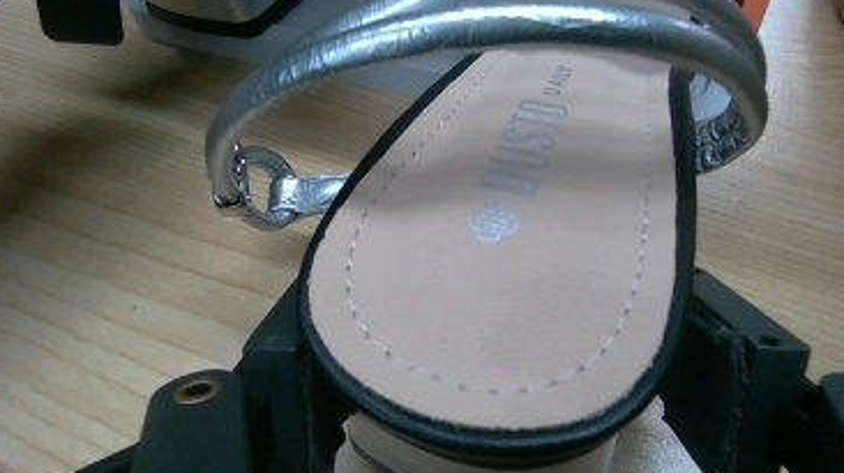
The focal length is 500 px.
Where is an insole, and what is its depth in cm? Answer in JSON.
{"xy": [492, 268], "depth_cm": 7.1}
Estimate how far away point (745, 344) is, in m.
0.065
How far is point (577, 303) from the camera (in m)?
0.066
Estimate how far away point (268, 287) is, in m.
0.136
